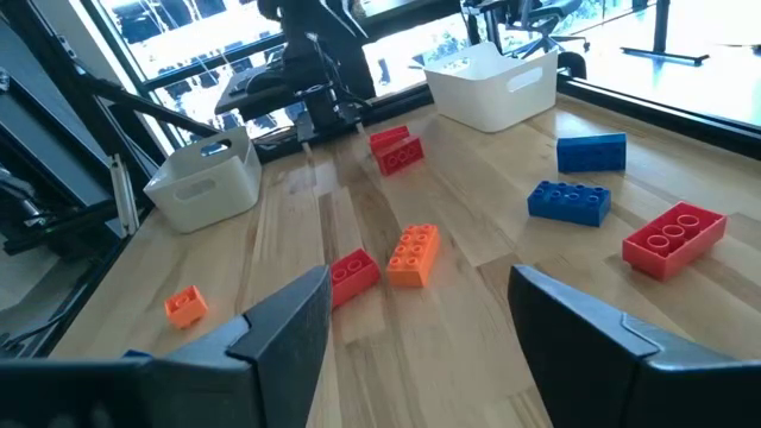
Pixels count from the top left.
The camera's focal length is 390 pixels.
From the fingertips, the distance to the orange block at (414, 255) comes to 239 mm.
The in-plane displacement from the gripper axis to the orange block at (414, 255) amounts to 12 mm right and 100 mm down.
